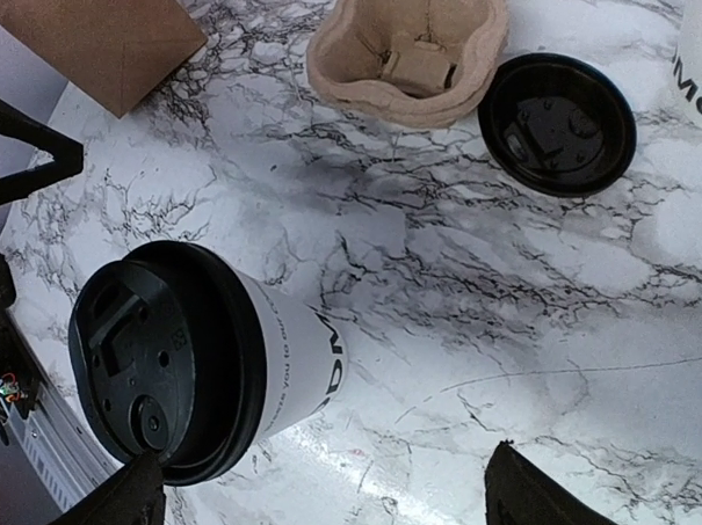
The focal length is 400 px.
- Should a person facing the camera turn left to look at the black lid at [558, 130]?
= yes
- After turning the image a quarter turn clockwise, would the black lid sit above or below the brown pulp cup carrier?
= below
